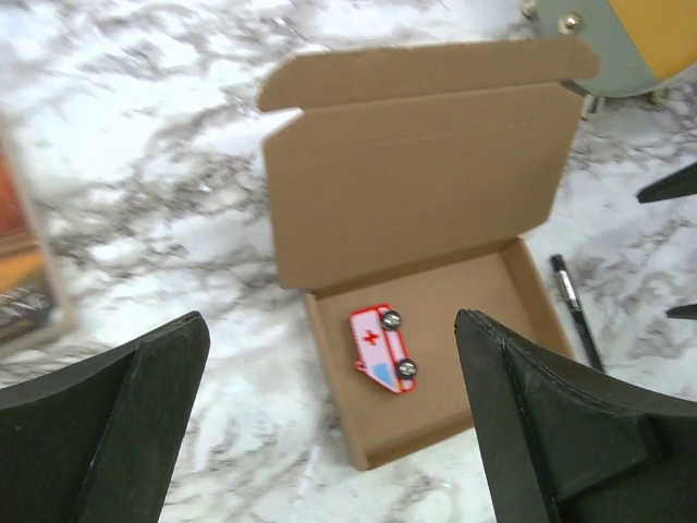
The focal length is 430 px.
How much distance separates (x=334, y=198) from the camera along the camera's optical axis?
0.921 ft

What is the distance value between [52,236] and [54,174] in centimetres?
5.2

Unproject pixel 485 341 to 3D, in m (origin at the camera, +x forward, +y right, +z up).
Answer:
(0.121, 0.038, -0.021)

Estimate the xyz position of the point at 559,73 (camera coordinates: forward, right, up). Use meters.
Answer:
(0.296, 0.145, 0.135)

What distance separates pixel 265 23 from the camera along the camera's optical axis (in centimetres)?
42.6

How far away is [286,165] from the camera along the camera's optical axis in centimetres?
25.3

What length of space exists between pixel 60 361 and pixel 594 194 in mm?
516

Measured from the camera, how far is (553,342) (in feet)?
1.207

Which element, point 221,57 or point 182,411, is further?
point 221,57

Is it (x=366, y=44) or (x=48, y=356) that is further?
(x=366, y=44)

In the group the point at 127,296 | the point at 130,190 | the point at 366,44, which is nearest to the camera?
the point at 127,296

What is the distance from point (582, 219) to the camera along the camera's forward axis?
44.7 cm

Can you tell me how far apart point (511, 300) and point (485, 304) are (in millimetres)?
28

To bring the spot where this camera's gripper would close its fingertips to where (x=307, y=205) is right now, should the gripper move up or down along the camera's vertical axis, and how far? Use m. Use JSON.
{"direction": "up", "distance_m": 0.058}

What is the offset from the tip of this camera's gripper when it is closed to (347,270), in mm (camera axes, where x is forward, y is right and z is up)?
(171, 4, 16)

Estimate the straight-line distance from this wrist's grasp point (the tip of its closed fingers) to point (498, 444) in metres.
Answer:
0.065

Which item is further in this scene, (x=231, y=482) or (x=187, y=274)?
(x=187, y=274)

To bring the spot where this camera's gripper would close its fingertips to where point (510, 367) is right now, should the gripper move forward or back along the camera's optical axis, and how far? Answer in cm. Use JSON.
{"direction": "back", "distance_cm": 4.7}

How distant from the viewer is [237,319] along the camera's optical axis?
328 mm

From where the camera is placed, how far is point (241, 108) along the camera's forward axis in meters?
0.388

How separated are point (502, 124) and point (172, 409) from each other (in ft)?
0.915

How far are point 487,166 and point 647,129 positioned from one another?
34.5cm

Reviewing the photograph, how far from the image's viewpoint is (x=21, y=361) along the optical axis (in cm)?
28.4

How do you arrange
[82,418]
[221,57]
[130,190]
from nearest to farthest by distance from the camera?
[82,418] → [130,190] → [221,57]

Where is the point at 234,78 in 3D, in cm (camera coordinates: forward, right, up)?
(39.6, -11.0, 17.5)

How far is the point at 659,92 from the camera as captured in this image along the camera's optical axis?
0.532 metres

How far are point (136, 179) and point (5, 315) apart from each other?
0.439 feet
